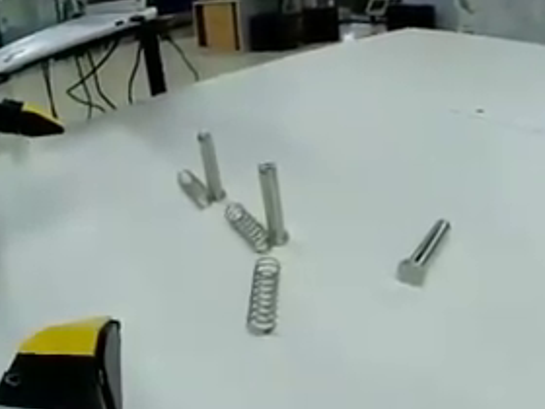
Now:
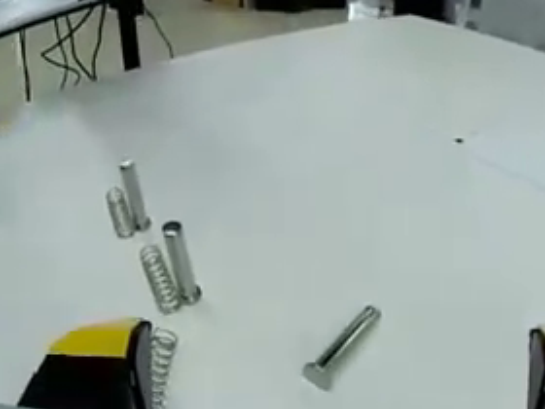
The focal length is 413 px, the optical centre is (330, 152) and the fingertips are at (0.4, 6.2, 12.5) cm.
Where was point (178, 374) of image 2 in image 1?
[281, 297]
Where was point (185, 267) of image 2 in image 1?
[277, 210]
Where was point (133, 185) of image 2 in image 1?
[210, 157]
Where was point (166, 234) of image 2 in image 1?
[261, 175]
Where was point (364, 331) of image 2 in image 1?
[442, 237]
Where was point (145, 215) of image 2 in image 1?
[220, 187]
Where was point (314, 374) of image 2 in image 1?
[408, 271]
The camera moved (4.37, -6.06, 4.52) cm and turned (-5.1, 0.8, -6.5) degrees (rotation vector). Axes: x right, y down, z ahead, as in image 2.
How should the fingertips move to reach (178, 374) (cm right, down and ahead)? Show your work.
Match in image 1: (281, 297)
Lens distortion: too large to triangulate
Depth by eye ≈ 19.2 cm
Right of the camera ≈ -8.4 cm
Down from the camera ≈ 12.2 cm
From the fingertips = (right, down, depth) - fingertips = (-8.4, 12.2, 19.2) - (0.4, 6.2, 12.5) = (-8.8, 6.0, 6.7) cm
Would closing now pinch that exact spot? no
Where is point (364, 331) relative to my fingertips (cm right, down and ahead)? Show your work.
Match in image 1: (442, 237)
Lens distortion: large, but it mostly cancels out here
With the camera's turn undone = (442, 237) rotated by (5.1, -0.8, 6.5) degrees = (426, 211)
Shift in y = 211 - 331 = -120 px
Pixels from centre = 211 - 152 = 59 px
Depth = (focal length * move down - pixels from centre * move ahead) / shift = (413 * (-6.06) - 59 * 4.52) / (-120) = (-2502.78 - 266.68) / (-120) = -2769.46 / (-120) = 23.1 cm
Right of the camera ≈ 2.1 cm
Down from the camera ≈ 10.7 cm
From the fingertips = (right, down, depth) - fingertips = (2.1, 10.7, 23.1) - (0.4, 6.2, 12.5) = (1.7, 4.5, 10.6) cm
Would closing now pinch that exact spot? no
